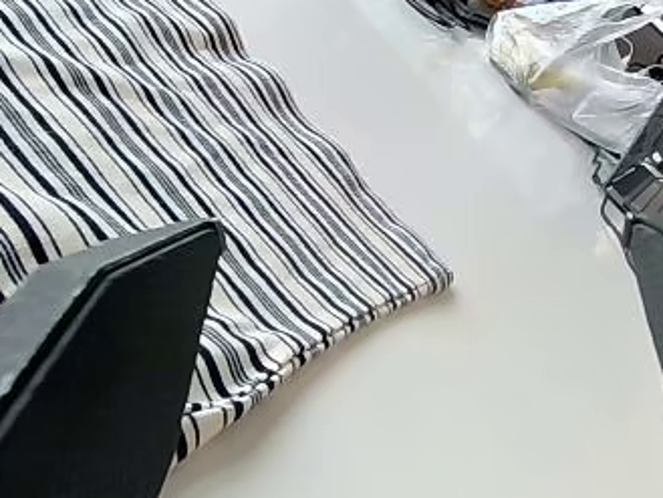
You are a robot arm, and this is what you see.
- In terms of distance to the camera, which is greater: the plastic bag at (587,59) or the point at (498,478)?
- The plastic bag at (587,59) lies farther out.
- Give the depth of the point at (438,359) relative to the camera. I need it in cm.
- About 28.8 cm from the camera.
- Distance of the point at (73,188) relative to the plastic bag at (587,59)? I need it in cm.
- They're about 69.7 cm apart.
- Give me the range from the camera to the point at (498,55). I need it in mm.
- Estimated at 787 mm.
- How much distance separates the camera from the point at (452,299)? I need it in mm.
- 328 mm.
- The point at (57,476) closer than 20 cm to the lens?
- Yes
